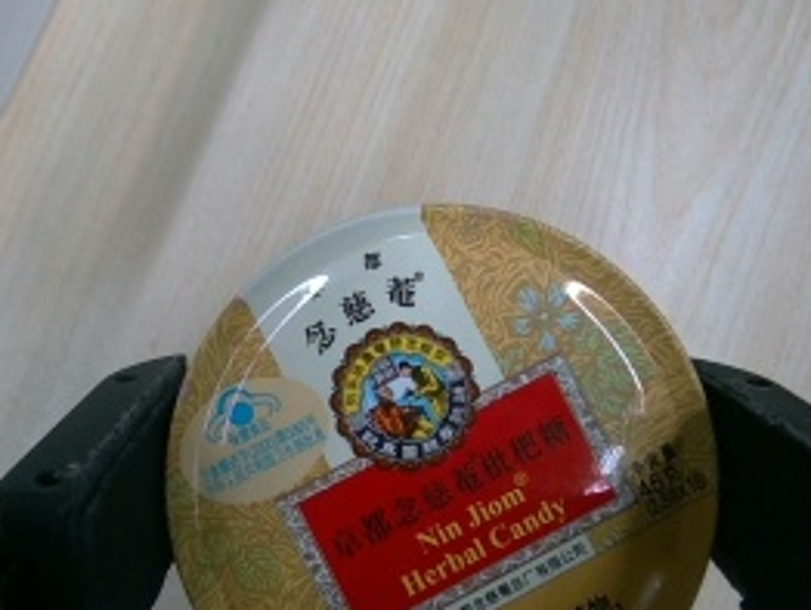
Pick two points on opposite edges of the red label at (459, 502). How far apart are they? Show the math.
Real size ≈ 3.5 cm
Edge pixels: (331, 570), (586, 436)
Size in pixels = √((586 − 331)² + (570 − 436)²) = 288 px
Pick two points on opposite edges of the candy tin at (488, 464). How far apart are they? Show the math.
Real size ≈ 6.7 cm
Edge pixels: (168, 471), (712, 460)
Size in pixels = √((712 − 168)² + (471 − 460)²) = 544 px
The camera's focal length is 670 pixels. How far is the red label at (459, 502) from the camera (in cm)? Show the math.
Distance from the camera = focal length × real size / size in pixels = 670 × 3.5 / 288 = 8.1 cm
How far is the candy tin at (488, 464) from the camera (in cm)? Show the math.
Distance from the camera = focal length × real size / size in pixels = 670 × 6.7 / 544 = 8.3 cm
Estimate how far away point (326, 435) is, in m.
0.08
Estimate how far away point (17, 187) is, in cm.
15.2
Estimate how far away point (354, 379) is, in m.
0.08
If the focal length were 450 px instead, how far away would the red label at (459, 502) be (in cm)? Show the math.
Distance from the camera = focal length × real size / size in pixels = 450 × 3.5 / 288 = 5.5 cm
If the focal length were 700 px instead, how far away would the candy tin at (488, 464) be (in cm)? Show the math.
Distance from the camera = focal length × real size / size in pixels = 700 × 6.7 / 544 = 8.6 cm
